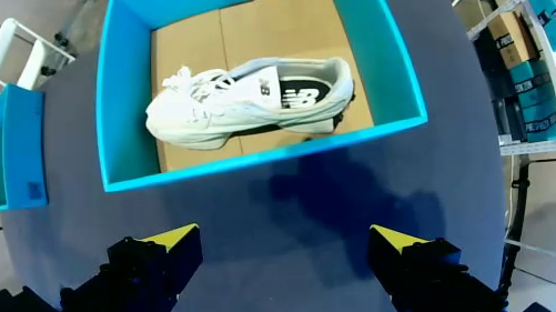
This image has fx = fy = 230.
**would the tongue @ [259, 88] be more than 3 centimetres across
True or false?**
True

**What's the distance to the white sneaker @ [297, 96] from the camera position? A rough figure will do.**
About 31 centimetres

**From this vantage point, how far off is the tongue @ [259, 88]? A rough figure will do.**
About 25 centimetres

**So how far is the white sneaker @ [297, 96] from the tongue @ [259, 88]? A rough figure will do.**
About 7 centimetres

